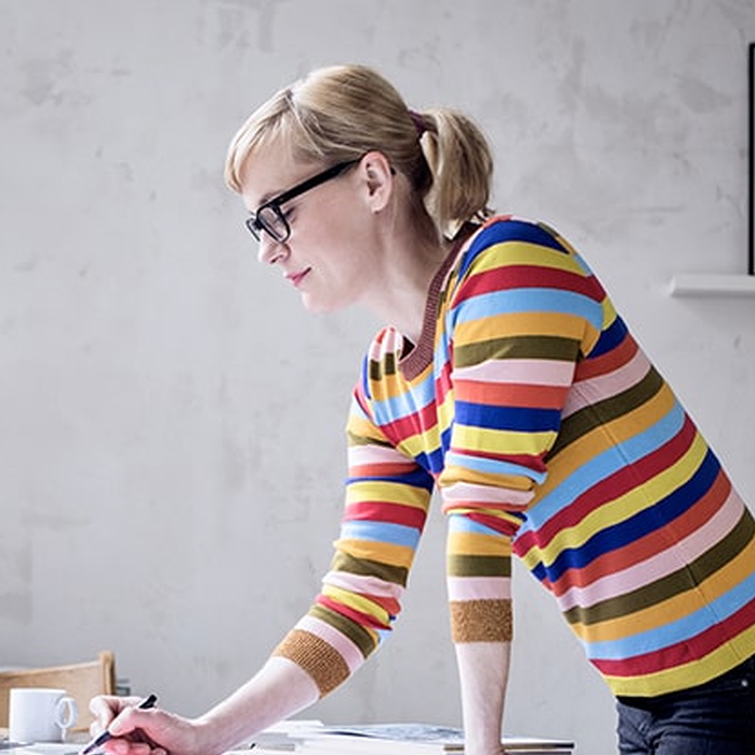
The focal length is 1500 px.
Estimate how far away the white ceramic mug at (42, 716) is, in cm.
194.5
